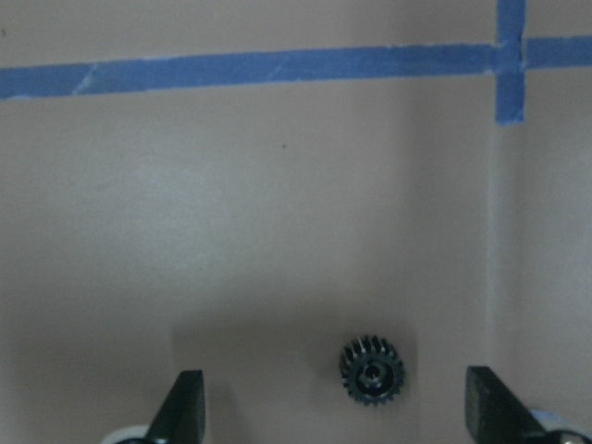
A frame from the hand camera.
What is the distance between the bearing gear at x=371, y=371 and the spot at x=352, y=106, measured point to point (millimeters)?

92 mm.

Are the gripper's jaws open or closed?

Open

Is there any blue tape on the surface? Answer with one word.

Yes

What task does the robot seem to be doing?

It seems to be picking up or placing a small black gear on a flat surface.

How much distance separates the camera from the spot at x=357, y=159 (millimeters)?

146 mm.

